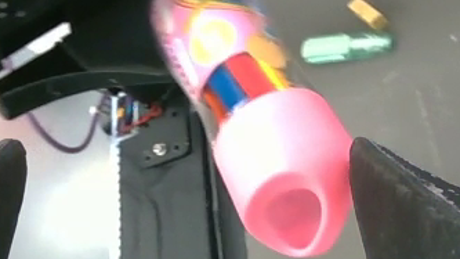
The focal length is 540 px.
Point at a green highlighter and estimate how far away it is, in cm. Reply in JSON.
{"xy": [343, 47], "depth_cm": 50.5}
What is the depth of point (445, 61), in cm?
45.5
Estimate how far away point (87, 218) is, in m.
0.637
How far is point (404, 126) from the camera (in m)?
0.456
